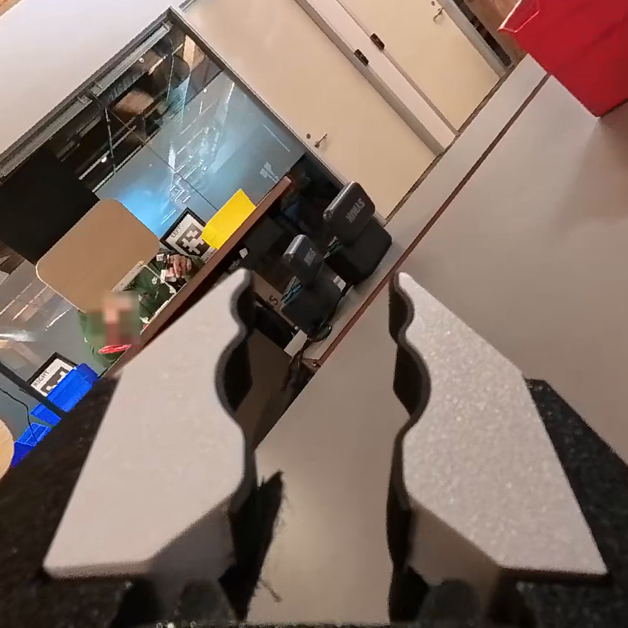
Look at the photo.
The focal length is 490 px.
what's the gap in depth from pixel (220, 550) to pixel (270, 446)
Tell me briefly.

Close to 0.355 m.

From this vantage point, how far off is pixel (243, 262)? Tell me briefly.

Depth: 1.771 m.

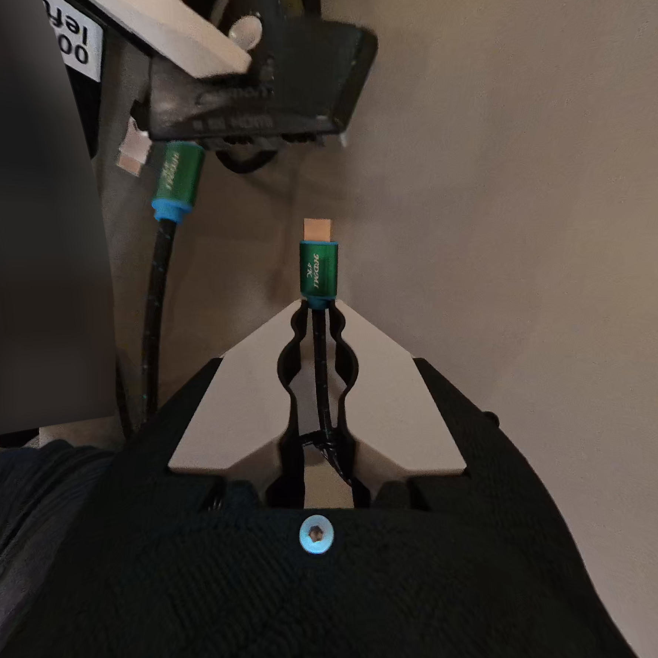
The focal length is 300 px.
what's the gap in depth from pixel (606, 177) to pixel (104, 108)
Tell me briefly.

Close to 0.069 m.

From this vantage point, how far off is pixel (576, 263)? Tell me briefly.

Depth: 0.172 m.

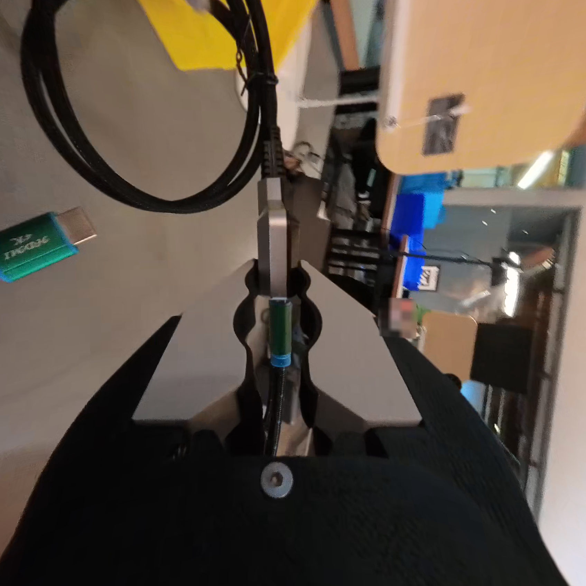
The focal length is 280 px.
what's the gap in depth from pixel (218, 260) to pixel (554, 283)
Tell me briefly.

Close to 2.910 m.

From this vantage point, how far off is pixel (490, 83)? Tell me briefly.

Depth: 0.341 m.

